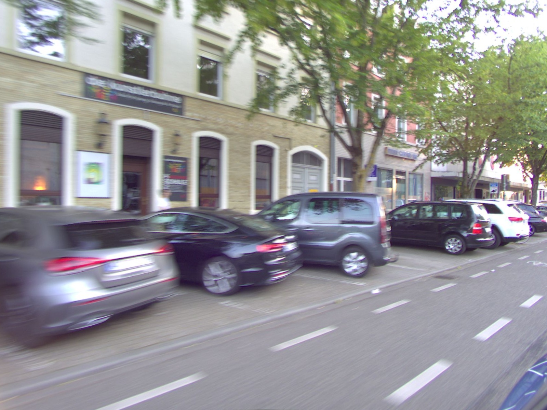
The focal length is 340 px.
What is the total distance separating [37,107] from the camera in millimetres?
8360

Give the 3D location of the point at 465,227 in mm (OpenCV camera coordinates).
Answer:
(5944, 679, 10674)

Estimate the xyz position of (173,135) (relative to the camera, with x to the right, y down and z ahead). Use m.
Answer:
(-3.19, -2.14, 10.71)

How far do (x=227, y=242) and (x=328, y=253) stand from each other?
2.70 meters

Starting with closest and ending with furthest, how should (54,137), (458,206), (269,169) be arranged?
(54,137) < (458,206) < (269,169)

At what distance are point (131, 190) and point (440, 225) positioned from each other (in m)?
10.7

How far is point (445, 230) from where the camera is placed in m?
11.0

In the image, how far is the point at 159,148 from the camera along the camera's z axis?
10.5 metres

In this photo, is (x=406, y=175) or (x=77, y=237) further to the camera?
(x=406, y=175)

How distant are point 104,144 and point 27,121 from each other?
71.6 inches

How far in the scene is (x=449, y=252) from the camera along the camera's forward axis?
10.9 m

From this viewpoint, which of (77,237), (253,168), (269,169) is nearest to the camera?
(77,237)

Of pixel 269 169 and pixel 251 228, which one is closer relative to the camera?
pixel 251 228

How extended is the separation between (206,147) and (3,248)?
27.4ft

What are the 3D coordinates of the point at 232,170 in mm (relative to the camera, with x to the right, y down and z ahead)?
(-1498, -1204, 12328)

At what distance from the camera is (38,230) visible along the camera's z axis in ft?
12.3

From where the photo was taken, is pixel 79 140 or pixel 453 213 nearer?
pixel 79 140

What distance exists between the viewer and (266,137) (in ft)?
44.0

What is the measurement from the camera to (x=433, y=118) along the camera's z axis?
16504 millimetres

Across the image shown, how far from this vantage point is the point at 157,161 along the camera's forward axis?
10.5m

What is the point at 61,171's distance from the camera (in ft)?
29.2

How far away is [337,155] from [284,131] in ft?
11.7

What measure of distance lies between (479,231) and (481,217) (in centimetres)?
43
